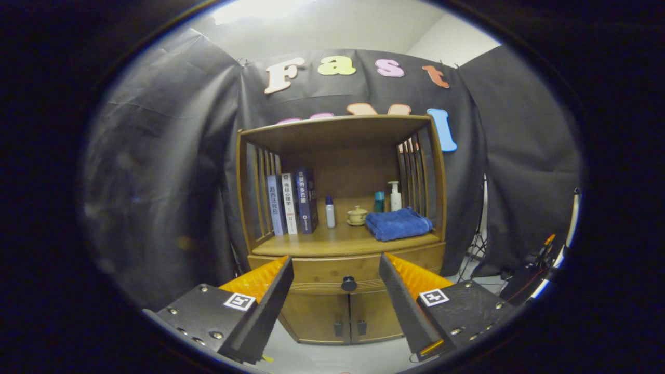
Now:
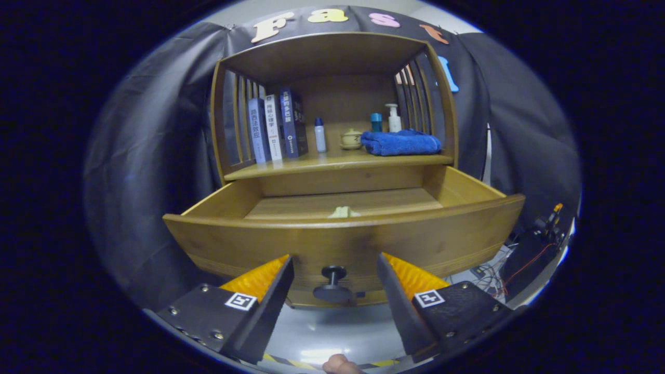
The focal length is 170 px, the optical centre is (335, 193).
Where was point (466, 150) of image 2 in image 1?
[461, 210]
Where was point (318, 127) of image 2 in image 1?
[329, 206]
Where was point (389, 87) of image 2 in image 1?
[393, 158]
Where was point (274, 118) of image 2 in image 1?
[291, 197]
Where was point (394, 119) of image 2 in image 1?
[395, 196]
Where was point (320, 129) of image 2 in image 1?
[330, 207]
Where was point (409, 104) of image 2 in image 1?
[409, 178]
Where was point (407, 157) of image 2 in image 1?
[403, 241]
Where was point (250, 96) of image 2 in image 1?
[268, 168]
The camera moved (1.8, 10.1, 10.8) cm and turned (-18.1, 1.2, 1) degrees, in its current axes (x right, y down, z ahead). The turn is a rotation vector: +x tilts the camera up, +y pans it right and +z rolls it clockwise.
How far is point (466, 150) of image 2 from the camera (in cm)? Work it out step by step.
Same point in image 1: (461, 210)
Lens distortion: too large to triangulate
Depth by eye ≈ 69.2 cm
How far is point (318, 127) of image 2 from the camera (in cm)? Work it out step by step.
Same point in image 1: (329, 206)
Lens distortion: too large to triangulate
Depth by eye ≈ 53.5 cm
